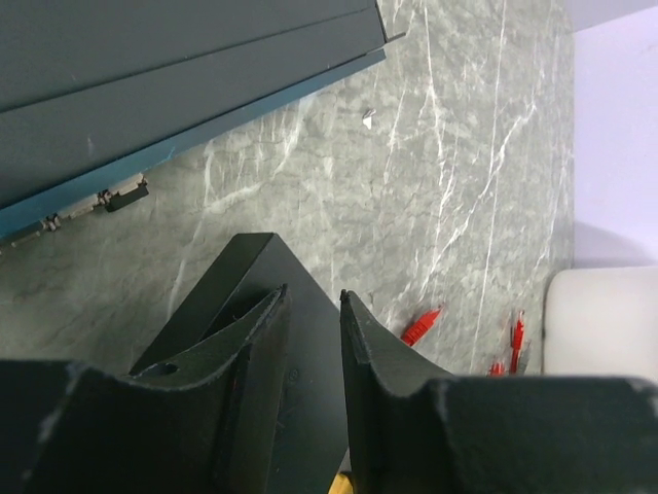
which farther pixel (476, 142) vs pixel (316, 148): pixel (476, 142)
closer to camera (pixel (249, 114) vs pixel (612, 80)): pixel (249, 114)
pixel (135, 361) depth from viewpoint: 137 millimetres
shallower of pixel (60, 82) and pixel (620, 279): pixel (60, 82)
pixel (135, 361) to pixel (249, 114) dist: 91 millimetres
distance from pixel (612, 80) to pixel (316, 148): 712 millimetres
